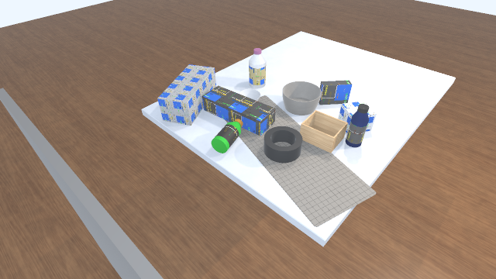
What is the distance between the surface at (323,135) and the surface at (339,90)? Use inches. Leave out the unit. 10.4
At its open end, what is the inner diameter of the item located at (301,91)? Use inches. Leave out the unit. 5.2
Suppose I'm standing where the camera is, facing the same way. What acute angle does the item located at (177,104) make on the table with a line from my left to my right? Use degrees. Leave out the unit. 74
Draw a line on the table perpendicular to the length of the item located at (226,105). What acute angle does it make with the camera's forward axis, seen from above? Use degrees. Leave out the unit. 37
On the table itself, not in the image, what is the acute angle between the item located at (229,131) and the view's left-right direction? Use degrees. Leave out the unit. 63
